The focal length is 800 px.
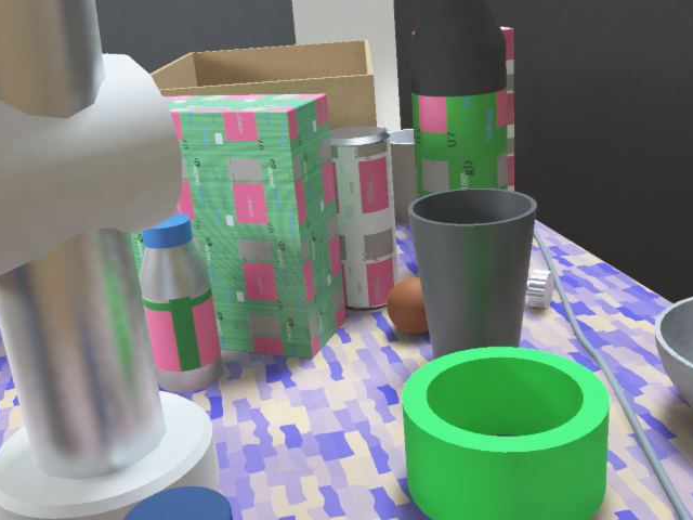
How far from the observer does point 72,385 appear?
357 mm

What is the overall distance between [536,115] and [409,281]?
906 mm

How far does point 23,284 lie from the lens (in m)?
0.34

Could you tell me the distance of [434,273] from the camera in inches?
18.83

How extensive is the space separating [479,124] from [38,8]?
37.8 cm

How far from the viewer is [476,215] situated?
0.53 meters

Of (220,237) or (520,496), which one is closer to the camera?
(520,496)

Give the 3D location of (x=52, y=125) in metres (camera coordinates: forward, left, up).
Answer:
(0.317, 0.116, 0.053)

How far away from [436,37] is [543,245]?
0.704ft

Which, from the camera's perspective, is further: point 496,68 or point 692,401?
point 496,68

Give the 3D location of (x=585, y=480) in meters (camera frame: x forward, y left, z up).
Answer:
(0.358, -0.108, -0.100)

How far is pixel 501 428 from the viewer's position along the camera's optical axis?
0.44 m

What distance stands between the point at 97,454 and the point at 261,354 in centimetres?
19.6

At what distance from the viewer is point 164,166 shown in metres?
0.35

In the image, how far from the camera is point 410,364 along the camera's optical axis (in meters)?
0.53

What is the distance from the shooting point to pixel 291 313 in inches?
21.06
